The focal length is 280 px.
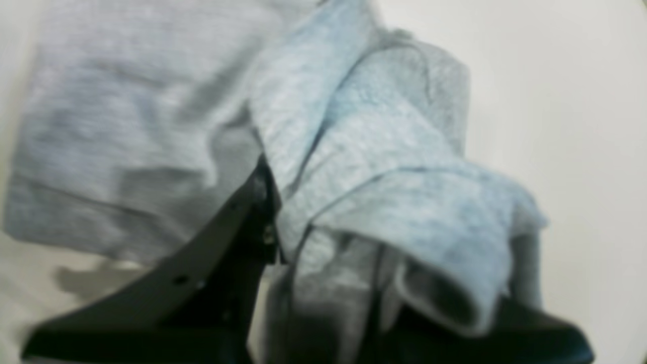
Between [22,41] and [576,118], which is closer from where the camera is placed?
[22,41]

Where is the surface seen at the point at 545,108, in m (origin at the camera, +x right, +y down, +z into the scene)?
(0.207, -0.069, 0.258)

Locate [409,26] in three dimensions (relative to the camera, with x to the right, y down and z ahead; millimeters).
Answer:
(69, -128, 226)

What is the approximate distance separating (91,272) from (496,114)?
321mm

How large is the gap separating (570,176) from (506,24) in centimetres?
15.6

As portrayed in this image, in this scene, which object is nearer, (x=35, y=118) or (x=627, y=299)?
(x=35, y=118)

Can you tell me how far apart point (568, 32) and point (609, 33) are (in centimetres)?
5.0

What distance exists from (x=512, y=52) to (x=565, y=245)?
0.627 feet

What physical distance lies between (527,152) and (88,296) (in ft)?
1.158

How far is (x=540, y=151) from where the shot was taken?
0.849ft

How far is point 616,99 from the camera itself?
26.9 cm

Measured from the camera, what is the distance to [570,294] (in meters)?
0.273

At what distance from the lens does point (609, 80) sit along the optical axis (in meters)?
0.266

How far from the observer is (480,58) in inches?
9.53

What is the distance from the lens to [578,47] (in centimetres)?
25.8

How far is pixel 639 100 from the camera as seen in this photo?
0.895 ft

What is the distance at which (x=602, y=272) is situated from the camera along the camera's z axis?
278 millimetres

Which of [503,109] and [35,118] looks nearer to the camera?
[35,118]

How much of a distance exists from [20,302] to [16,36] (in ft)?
0.509

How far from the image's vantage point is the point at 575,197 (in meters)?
0.265

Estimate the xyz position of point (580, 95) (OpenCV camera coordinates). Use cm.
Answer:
(24.5, -8.4, 26.2)
